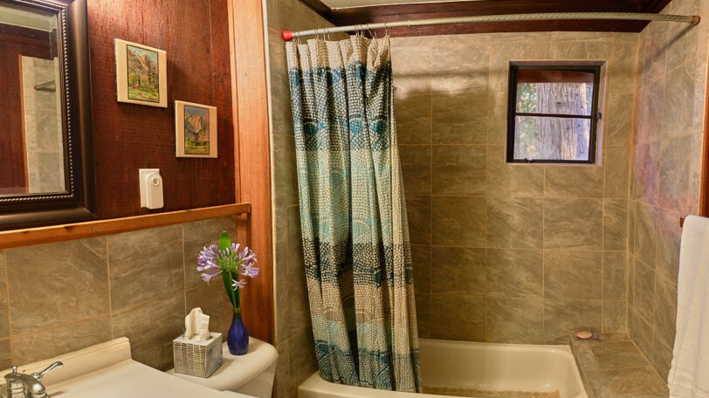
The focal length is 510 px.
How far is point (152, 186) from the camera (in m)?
1.705
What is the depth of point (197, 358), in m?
1.688
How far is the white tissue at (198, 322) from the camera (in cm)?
172.4
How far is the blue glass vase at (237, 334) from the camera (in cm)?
190.8
